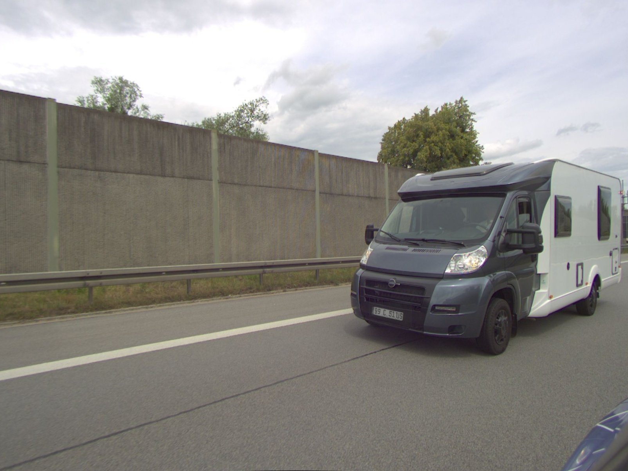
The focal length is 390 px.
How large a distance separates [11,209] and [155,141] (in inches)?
138

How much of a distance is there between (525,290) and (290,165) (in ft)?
28.9

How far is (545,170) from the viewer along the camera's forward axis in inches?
222

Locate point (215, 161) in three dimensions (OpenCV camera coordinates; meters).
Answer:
(-2.82, -2.03, 11.01)

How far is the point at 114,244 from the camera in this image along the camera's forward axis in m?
9.11

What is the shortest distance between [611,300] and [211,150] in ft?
33.8

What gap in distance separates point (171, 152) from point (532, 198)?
8.30m

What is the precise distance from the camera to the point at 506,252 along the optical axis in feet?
16.5

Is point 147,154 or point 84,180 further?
point 147,154

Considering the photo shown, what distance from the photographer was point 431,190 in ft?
21.0

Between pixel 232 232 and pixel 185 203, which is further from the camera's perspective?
pixel 232 232

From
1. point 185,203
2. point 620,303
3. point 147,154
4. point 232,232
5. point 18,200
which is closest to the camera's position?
point 18,200

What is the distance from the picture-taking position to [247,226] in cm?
1168

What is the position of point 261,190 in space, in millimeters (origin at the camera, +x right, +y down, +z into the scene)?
(-1650, -1352, 12061)

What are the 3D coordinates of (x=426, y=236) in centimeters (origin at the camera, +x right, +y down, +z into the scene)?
(165, 1, 581)

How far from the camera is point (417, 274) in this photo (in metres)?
5.21

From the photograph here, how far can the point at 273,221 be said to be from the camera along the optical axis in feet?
40.6

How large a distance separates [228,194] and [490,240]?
791 centimetres

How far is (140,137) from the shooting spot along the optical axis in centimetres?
959

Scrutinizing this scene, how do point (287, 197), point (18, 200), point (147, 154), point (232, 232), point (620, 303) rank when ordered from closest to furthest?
point (18, 200) → point (620, 303) → point (147, 154) → point (232, 232) → point (287, 197)

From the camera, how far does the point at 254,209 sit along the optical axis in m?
11.9

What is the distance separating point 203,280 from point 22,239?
4012 mm

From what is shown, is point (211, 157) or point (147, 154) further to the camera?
point (211, 157)
